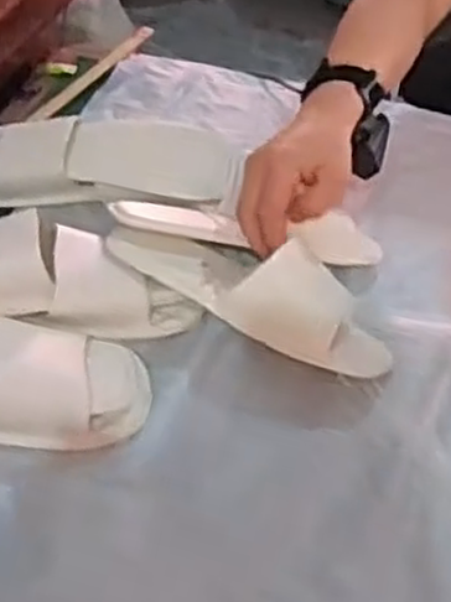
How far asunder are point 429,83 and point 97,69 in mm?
487

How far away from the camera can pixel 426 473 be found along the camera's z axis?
2.166ft

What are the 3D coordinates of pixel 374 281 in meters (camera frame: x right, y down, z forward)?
(0.127, -0.018, 0.825)

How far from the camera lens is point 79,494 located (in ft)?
1.990

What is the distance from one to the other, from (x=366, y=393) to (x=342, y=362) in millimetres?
28

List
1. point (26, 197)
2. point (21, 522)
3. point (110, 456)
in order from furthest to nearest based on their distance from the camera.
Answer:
point (26, 197) → point (110, 456) → point (21, 522)

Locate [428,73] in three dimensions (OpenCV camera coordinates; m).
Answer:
(0.275, -0.309, 1.268)

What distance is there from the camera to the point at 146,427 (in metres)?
0.658

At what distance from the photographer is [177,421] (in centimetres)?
66.7

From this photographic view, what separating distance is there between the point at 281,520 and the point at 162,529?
0.076 metres

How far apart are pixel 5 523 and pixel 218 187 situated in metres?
0.407

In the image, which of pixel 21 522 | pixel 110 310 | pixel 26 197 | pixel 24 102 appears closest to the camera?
pixel 21 522

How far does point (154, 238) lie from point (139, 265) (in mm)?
49

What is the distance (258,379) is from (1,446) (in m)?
0.192

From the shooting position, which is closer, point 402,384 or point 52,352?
point 52,352

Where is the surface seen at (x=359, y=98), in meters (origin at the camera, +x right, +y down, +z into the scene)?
(0.114, -0.172, 0.790)

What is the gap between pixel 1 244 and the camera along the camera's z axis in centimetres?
67.8

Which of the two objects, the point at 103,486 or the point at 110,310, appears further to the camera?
the point at 110,310

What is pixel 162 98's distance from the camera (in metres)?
1.036

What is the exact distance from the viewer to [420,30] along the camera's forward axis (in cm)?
88.5

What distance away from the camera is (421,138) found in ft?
3.440

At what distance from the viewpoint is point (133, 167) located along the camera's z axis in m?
0.854

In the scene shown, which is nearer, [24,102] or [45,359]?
[45,359]
